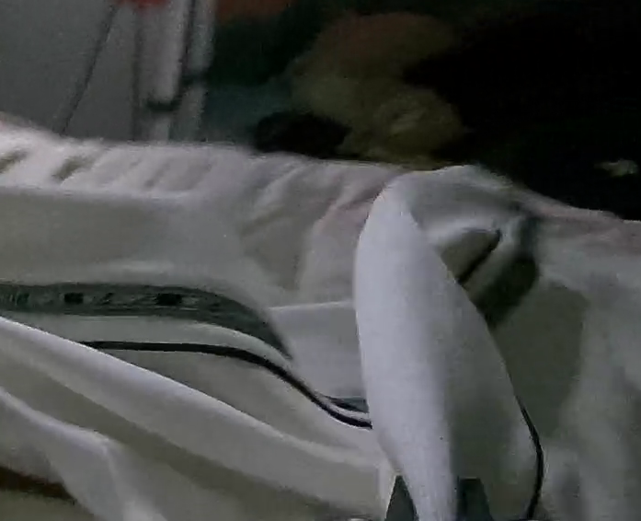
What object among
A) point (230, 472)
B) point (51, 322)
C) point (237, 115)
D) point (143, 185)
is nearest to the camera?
point (230, 472)

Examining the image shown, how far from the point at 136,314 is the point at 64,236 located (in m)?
0.070

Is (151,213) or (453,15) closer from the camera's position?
(151,213)

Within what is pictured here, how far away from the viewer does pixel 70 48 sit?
1.521 m

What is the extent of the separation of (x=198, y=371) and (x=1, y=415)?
0.097 meters

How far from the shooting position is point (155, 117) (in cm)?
105.4

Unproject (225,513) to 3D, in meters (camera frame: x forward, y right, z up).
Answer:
(0.238, -0.037, -0.091)

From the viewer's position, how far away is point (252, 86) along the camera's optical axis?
4.452ft

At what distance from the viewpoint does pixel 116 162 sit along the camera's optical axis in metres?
0.502

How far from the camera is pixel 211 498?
0.794ft

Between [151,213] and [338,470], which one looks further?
[151,213]

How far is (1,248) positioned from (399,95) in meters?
0.968

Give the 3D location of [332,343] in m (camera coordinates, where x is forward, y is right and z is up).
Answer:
(0.384, 0.006, -0.046)

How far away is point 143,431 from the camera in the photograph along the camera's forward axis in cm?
24.8

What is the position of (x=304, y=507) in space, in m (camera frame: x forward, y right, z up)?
(0.245, -0.008, -0.091)

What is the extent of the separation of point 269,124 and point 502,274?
3.064 feet

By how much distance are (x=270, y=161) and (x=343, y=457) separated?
0.326m

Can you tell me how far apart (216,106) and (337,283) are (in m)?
0.931

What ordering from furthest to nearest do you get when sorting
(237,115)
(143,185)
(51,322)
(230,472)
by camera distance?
(237,115) → (143,185) → (51,322) → (230,472)

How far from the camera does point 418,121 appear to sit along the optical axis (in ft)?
3.760

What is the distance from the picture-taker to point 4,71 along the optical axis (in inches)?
59.99

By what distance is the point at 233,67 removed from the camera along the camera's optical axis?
1.398 m

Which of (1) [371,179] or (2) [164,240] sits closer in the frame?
(2) [164,240]
